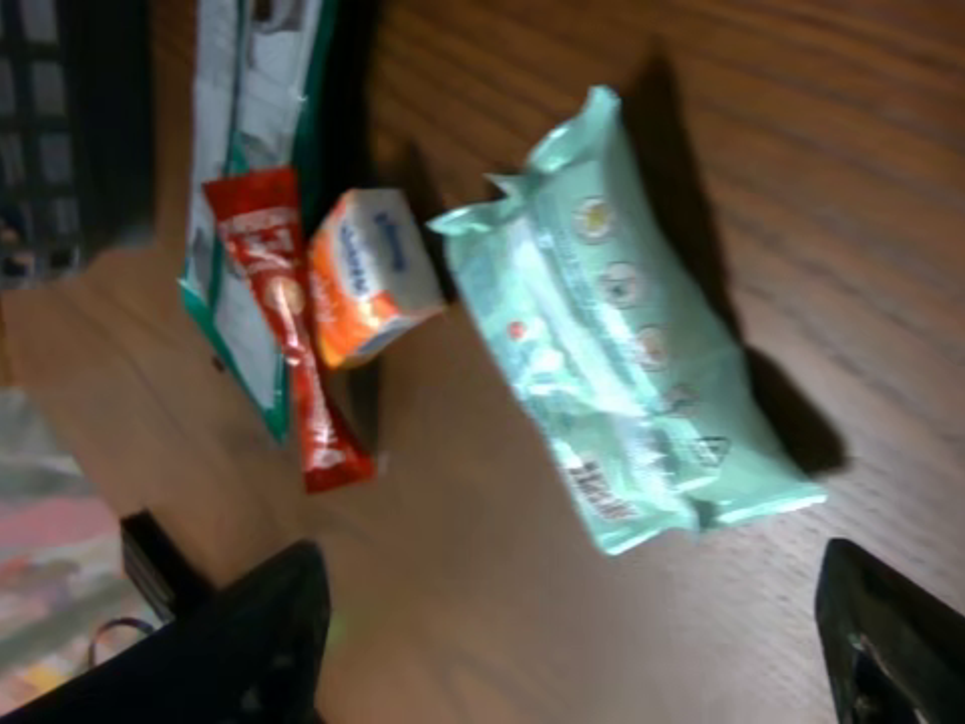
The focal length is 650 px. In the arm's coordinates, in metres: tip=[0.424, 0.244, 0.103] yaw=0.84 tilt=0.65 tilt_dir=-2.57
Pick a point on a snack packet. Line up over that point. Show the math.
Snack packet: at (256, 198)
Going straight down, the gripper lands at: (808, 399)
Error right in the image ≈ -0.200 m
Error up in the image ≈ 0.053 m
Image right, in the arm's axes = (cos(yaw), sin(yaw)) = (cos(0.84), sin(0.84)) = (0.667, 0.745)
Image up, in the arm's axes = (-sin(yaw), cos(yaw)) = (-0.745, 0.667)
Move = error right × image right + error up × image up = -0.200 × (0.667, 0.745) + 0.053 × (-0.745, 0.667) = (-0.173, -0.114) m
Goal = tip + move = (0.424, 0.244) + (-0.173, -0.114) = (0.251, 0.130) m
Length of the move = √((-0.173)² + (-0.114)²) = 0.207 m
Already lined up (within 0.02 m)? 0.207 ≥ 0.02, so no
